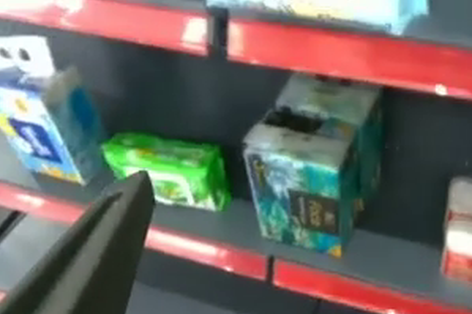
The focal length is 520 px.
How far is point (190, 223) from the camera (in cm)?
83.5
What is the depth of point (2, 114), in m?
0.820
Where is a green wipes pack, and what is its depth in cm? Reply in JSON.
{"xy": [183, 164], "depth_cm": 78.9}
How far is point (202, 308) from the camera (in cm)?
111.5
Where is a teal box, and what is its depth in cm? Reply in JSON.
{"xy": [40, 108], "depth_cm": 77.3}
